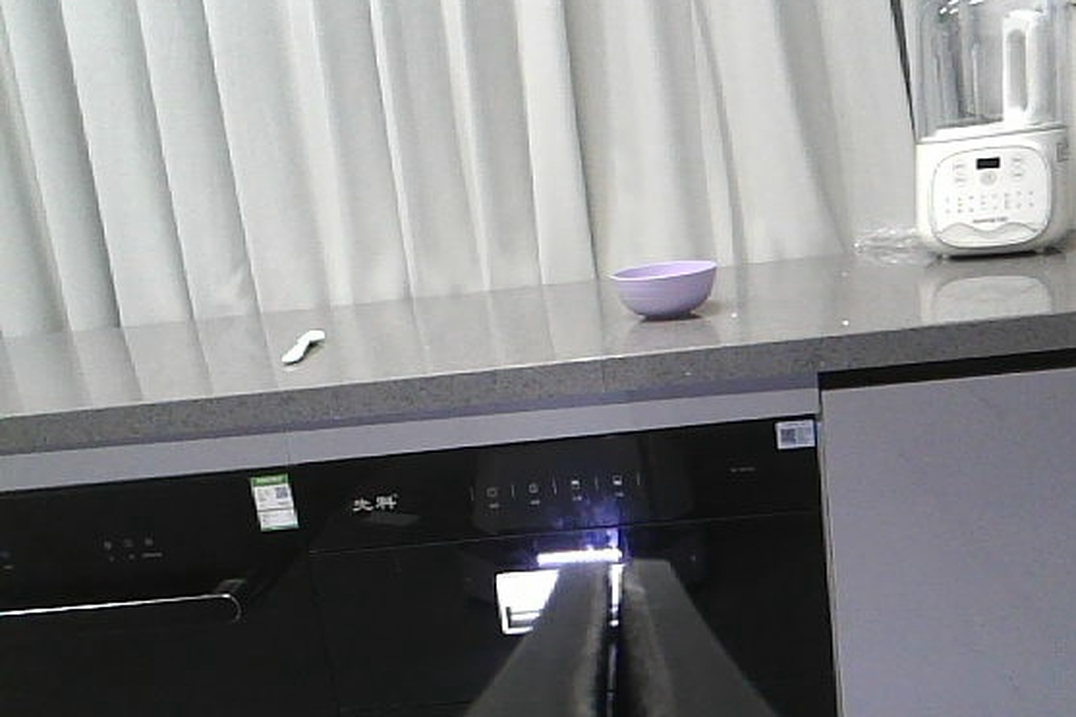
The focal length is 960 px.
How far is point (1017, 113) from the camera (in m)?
1.313
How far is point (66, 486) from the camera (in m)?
1.102
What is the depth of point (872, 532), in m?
0.979
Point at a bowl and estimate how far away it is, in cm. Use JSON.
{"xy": [663, 288], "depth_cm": 113.3}
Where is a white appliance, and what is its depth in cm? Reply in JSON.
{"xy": [990, 95], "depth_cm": 136.6}
